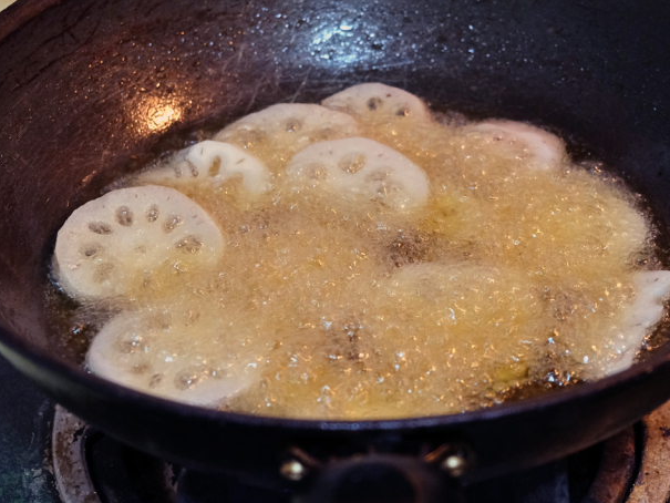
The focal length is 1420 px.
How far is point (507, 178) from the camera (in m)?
0.594
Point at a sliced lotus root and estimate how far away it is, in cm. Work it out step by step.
Pixel: (169, 359)
Opposite edges: (92, 341), (256, 379)
Span in the image = sqrt((256 - 92)**2 + (379 - 341)**2) = 168 px
Actual span ~ 6.0 cm
Depth = focal length * actual span / span in the image = 1420 * 6.0 / 168 = 50.7 cm
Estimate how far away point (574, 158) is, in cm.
60.9
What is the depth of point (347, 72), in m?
0.652
